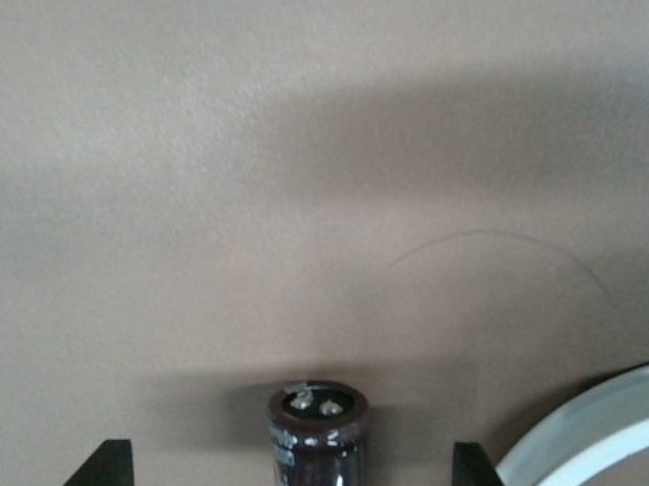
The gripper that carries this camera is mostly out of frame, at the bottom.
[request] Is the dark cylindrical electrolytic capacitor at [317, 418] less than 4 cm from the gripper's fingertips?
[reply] Yep.
